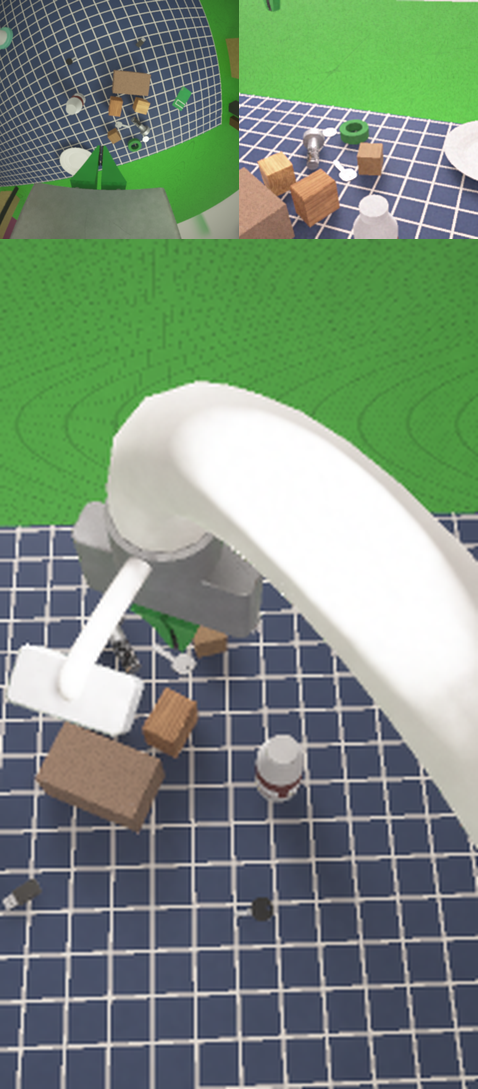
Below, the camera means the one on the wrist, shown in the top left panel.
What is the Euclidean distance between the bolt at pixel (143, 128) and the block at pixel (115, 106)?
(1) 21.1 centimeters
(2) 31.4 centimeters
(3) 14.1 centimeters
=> 3
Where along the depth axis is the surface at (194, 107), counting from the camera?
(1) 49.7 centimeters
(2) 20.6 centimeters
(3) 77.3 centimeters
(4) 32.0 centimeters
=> 1
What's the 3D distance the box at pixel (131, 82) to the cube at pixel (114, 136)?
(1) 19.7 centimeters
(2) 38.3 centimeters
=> 1
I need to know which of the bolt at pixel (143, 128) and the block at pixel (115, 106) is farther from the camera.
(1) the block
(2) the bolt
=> 2
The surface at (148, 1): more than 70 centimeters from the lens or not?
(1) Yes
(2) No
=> 2
